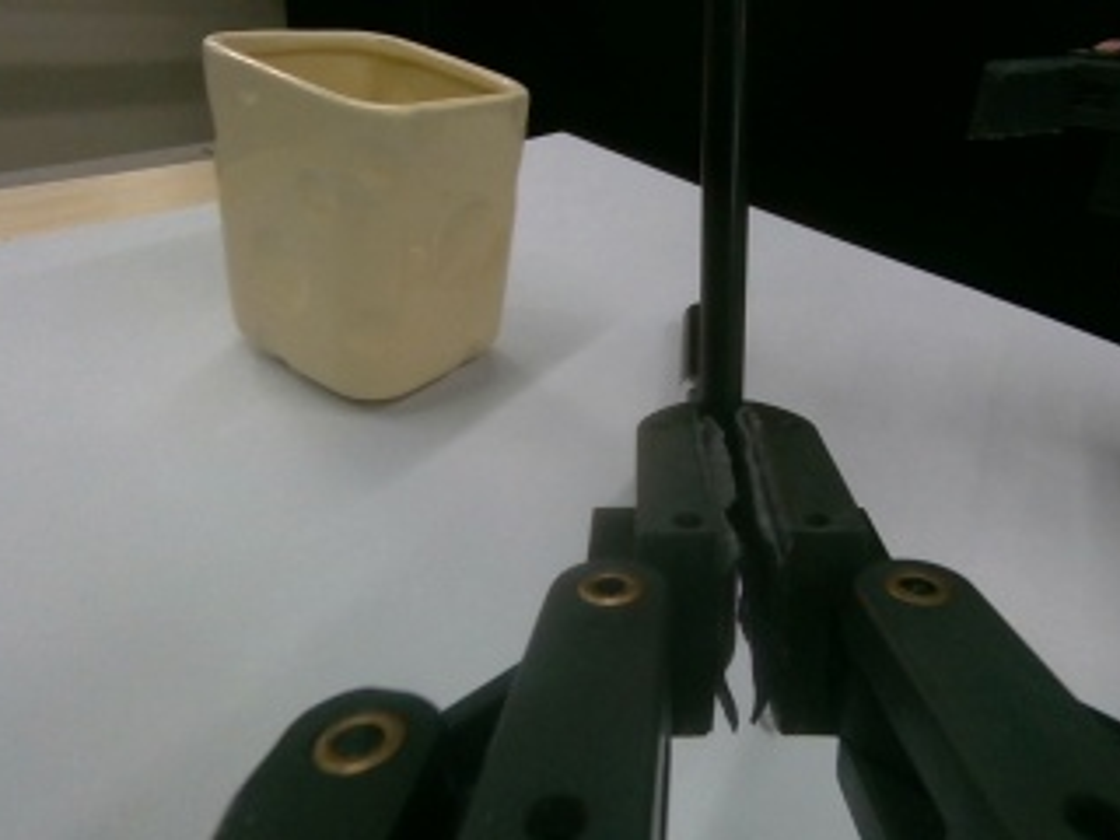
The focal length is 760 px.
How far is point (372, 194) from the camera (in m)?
0.227
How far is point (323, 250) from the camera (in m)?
0.239
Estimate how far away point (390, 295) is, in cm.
24.9
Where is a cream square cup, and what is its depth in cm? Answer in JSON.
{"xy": [372, 127], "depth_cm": 21.6}
